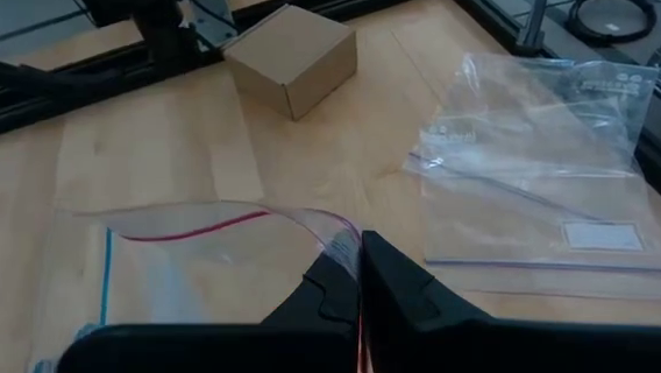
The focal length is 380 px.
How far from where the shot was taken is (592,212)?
0.299 metres

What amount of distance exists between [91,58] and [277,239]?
15.31 inches

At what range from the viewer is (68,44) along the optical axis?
546 mm

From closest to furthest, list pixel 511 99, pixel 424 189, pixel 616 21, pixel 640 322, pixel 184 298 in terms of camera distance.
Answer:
1. pixel 640 322
2. pixel 184 298
3. pixel 424 189
4. pixel 511 99
5. pixel 616 21

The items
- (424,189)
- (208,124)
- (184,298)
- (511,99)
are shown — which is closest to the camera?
(184,298)

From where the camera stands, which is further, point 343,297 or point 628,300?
point 628,300

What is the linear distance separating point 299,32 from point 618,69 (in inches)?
11.88

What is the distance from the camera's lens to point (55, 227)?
36.2cm

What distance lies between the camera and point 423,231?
1.019 ft

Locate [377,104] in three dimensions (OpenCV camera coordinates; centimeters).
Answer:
(4.9, -8.6, 40.0)

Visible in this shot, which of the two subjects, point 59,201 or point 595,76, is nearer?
point 595,76

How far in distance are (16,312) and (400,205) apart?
1.125ft

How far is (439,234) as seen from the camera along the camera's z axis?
0.307 meters

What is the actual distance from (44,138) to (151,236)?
232mm

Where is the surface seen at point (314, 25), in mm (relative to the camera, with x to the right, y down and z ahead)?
(-17, -175, 407)

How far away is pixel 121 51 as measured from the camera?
1.611ft

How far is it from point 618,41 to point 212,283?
176.6 centimetres

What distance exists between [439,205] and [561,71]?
0.183m

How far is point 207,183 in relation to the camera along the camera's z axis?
1.210ft

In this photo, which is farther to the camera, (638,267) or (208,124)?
(208,124)

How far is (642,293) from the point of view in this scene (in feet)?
0.864

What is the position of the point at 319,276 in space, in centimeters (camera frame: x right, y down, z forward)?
(-0.2, 1.8, 7.5)

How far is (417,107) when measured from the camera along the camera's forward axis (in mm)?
390
